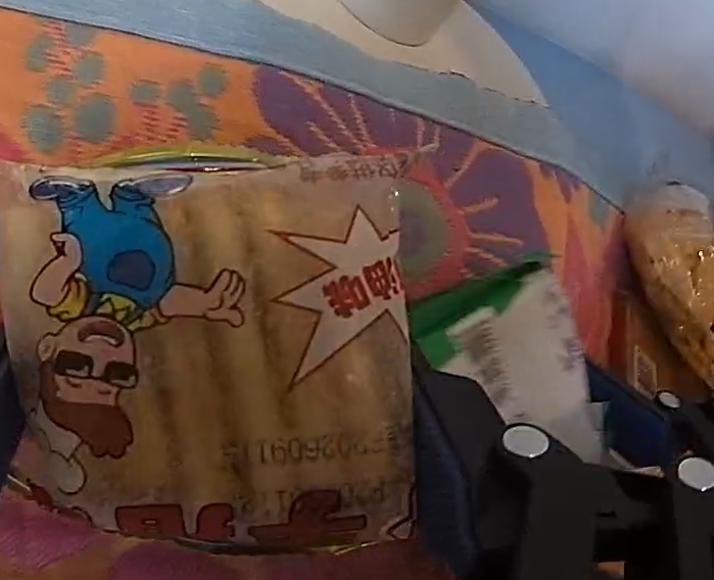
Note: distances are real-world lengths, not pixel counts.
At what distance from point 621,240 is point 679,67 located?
0.786 feet

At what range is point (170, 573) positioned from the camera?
0.365 feet

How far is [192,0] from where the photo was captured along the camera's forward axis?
152mm

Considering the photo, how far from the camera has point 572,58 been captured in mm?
361

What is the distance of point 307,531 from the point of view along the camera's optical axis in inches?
3.77

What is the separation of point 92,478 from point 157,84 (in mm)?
96

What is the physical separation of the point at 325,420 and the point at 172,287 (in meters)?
0.031

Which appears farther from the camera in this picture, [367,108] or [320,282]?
[367,108]

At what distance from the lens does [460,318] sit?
0.474 feet

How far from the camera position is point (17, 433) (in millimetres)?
89

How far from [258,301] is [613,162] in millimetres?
285

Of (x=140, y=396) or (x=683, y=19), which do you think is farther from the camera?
(x=683, y=19)

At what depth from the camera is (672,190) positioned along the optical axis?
0.230 metres

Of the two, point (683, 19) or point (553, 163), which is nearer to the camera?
point (553, 163)

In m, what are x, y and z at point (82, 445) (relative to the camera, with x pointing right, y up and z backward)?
(-0.041, -0.026, -0.091)

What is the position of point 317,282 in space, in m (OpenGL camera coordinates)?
(-0.006, 0.001, -0.094)

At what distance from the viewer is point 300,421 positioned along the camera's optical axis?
94 mm

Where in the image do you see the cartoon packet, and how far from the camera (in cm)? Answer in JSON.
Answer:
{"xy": [210, 334], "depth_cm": 9.2}
